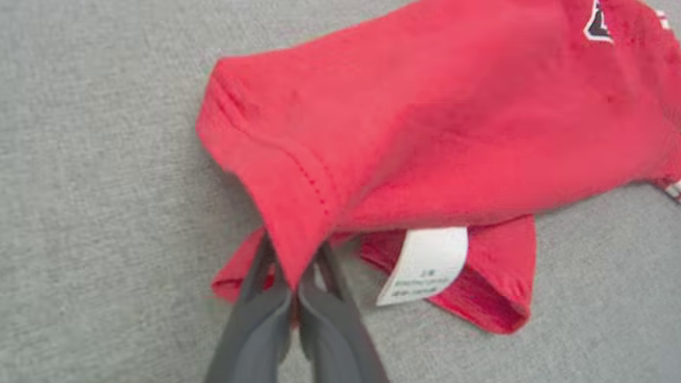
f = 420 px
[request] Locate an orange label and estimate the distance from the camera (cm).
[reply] not in frame
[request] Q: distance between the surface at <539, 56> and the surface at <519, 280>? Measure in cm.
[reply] 11.8 centimeters
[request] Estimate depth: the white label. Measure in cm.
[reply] 14.6 centimeters
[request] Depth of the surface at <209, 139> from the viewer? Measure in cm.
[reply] 15.5 centimeters
